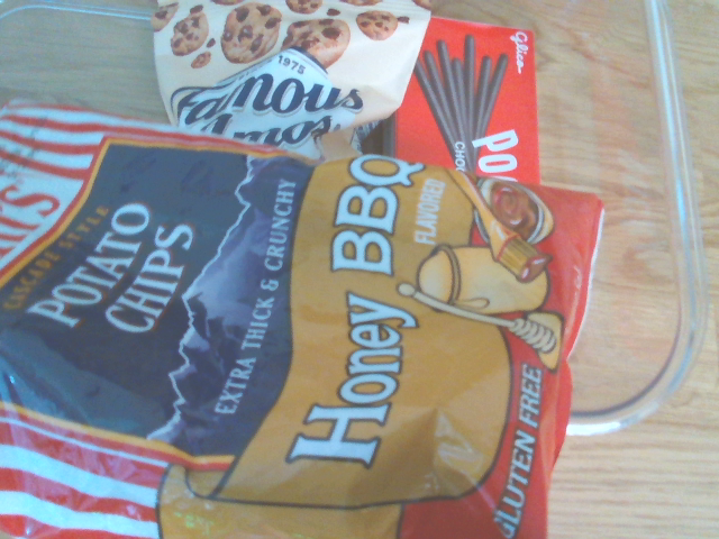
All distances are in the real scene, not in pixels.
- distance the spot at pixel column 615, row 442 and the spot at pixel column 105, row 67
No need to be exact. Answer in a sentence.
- The actual distance between the spot at pixel column 615, row 442 and the spot at pixel column 105, row 67 is close to 25cm.
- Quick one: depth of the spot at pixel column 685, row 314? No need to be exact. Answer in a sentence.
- The estimated depth of the spot at pixel column 685, row 314 from the camera is 29cm.
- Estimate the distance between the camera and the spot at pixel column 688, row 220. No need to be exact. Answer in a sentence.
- By my estimate, the spot at pixel column 688, row 220 is 31cm from the camera.
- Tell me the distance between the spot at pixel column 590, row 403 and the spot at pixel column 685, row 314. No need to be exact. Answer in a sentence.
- Measured in 3D, the distance from the spot at pixel column 590, row 403 to the spot at pixel column 685, row 314 is 6cm.
